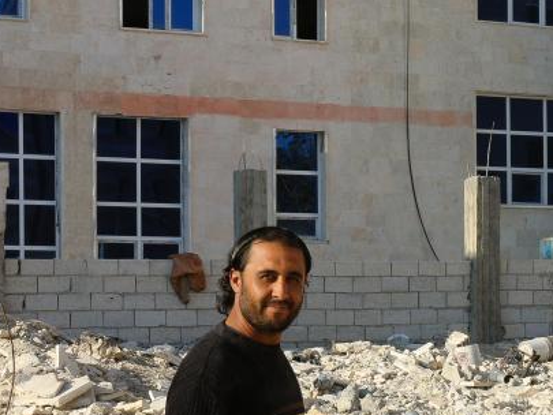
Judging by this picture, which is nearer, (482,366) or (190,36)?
(482,366)

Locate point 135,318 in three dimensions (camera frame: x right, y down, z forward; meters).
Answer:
(-1.59, 1.27, 16.62)

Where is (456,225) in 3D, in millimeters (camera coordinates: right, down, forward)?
(3372, 348, 26704)

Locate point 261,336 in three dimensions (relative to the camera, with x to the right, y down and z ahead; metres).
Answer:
(-0.05, 0.40, 4.49)

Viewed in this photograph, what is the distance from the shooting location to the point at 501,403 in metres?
14.1

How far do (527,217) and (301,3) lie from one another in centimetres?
587

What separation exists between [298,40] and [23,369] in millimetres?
13322

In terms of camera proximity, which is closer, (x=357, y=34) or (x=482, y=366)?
(x=482, y=366)

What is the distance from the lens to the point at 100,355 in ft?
49.5

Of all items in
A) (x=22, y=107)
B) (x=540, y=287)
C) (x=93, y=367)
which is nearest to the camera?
(x=93, y=367)

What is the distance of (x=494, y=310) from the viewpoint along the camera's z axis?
1812 centimetres

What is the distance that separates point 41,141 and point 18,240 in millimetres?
1729

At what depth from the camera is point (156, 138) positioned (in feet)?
82.7

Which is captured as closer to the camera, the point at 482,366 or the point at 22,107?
the point at 482,366

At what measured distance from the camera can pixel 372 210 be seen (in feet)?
85.4

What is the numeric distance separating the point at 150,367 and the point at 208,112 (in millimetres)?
10837

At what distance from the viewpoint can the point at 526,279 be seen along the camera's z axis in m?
18.4

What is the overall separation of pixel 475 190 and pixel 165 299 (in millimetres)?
4266

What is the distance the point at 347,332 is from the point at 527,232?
33.3ft

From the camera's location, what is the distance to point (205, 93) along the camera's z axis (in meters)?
25.3

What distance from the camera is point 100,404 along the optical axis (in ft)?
41.7

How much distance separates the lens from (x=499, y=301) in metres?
18.2

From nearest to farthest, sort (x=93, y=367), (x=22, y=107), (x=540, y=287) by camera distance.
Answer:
(x=93, y=367) → (x=540, y=287) → (x=22, y=107)
